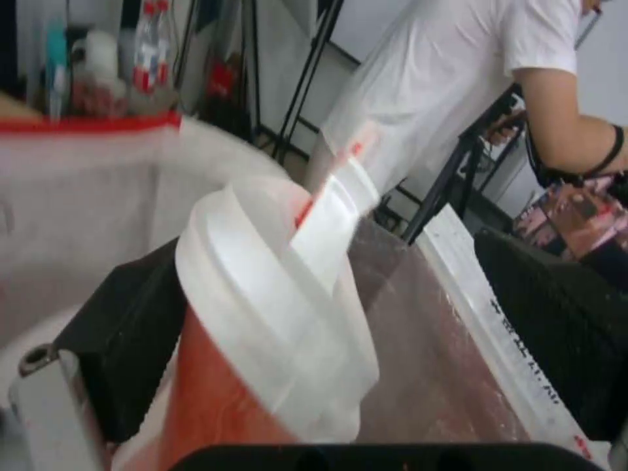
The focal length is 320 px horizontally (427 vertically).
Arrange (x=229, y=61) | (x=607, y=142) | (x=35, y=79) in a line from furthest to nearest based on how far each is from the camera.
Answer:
(x=229, y=61)
(x=35, y=79)
(x=607, y=142)

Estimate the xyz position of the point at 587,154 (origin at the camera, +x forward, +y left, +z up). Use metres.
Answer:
(0.677, -0.583, 0.128)

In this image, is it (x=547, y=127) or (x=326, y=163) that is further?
(x=326, y=163)

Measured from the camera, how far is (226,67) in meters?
2.207

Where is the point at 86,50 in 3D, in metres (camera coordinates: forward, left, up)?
(0.880, 0.639, 0.385)

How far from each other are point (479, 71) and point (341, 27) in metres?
1.621

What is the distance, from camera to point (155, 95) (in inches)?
39.99

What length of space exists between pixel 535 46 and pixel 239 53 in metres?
2.034

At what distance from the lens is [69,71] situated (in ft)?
2.484

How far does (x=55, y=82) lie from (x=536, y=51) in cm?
108.7

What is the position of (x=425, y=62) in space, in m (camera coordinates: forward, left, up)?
(0.795, -0.276, 0.324)

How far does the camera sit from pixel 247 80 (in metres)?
2.199

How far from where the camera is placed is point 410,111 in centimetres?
83.0

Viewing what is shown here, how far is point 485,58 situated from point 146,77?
94.8 cm

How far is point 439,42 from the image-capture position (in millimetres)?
775

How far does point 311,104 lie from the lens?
2.500 meters

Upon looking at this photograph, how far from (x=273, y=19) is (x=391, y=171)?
1831mm

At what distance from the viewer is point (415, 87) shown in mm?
815

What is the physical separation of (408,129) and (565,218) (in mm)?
534

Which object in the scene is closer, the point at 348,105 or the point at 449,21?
the point at 449,21

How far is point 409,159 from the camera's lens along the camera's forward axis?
2.933 feet

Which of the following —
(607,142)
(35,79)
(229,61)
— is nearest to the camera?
(607,142)

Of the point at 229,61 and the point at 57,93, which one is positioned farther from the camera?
the point at 229,61
